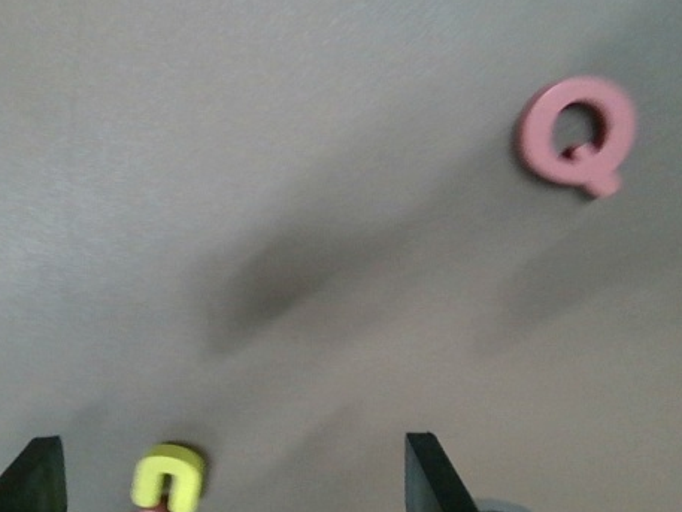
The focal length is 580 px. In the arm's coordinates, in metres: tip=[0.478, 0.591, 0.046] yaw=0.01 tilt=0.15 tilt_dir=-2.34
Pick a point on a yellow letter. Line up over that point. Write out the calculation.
Yellow letter: pixel (166, 460)
Spot straight below the gripper: (255, 369)
Error right in the image ≈ -0.032 m
Error up in the image ≈ -0.034 m
Image right, in the arm's axes = (cos(yaw), sin(yaw)) = (cos(0.01), sin(0.01)) = (1.000, 0.010)
Image up, in the arm's axes = (-sin(yaw), cos(yaw)) = (-0.010, 1.000)
Move = error right × image right + error up × image up = -0.032 × (1.000, 0.010) + (-0.034) × (-0.010, 1.000) = (-0.032, -0.034) m
New position = tip + move = (0.478, 0.591) + (-0.032, -0.034) = (0.446, 0.557) m
Distance to move = √((-0.032)² + (-0.034)²) = 0.047 m
Lined up before moving (within 0.02 m)? 0.047 ≥ 0.02, so no
